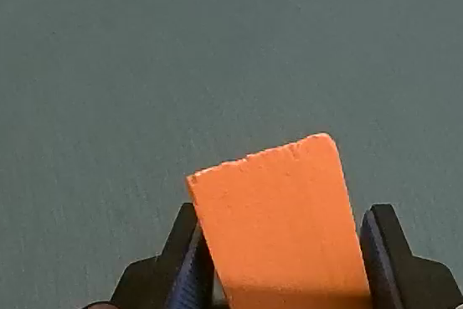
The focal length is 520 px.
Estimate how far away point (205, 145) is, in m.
0.143
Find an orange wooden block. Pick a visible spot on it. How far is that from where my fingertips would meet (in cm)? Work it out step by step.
Where the fingertips would meet: at (297, 225), depth: about 12.9 cm
Orange wooden block: at (289, 265), depth: about 8.8 cm
Forward = object depth - fingertip depth = 8.8 - 12.9 = -4.1 cm
Right of the fingertips: about -0.2 cm
Down from the fingertips: about -0.4 cm
Straight-line distance = sqrt(forward^2 + right^2 + down^2) = sqrt((-4.1)^2 + (-0.2)^2 + (-0.4)^2) = 4.1 cm
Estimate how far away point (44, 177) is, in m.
0.134
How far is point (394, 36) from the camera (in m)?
0.171
